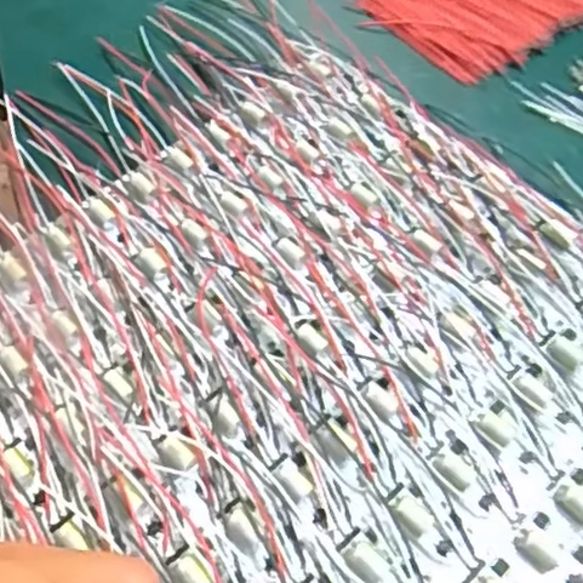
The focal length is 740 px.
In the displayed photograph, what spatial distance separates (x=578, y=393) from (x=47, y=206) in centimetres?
22.8

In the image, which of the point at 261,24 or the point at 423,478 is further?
the point at 261,24

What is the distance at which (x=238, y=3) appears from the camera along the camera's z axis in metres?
0.399

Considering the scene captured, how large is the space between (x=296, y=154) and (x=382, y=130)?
4.3 cm

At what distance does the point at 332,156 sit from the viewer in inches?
13.42

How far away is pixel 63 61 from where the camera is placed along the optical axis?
0.376 meters

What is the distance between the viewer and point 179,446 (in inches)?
10.34

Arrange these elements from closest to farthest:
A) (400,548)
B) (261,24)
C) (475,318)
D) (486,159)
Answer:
(400,548)
(475,318)
(486,159)
(261,24)

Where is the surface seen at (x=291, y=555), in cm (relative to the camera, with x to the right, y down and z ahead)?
(0.0, 8.8, 25.2)

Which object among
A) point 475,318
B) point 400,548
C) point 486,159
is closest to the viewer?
point 400,548

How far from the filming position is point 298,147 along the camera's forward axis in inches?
13.49

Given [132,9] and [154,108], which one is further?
[132,9]

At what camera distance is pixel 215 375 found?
11.11 inches

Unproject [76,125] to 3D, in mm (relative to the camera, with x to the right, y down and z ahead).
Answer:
(-103, -80, 347)

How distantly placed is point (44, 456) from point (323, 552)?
4.10 inches

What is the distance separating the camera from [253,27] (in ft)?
1.272

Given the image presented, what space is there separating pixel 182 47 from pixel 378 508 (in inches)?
9.70

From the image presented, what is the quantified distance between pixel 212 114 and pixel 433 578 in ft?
0.729

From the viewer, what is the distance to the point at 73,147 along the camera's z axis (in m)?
0.339

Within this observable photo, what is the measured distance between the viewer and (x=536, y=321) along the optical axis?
304 millimetres

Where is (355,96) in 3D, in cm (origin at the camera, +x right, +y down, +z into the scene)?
(3.1, -9.5, 36.4)

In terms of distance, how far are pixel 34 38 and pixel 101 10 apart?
0.041 m

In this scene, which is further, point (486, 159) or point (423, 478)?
point (486, 159)
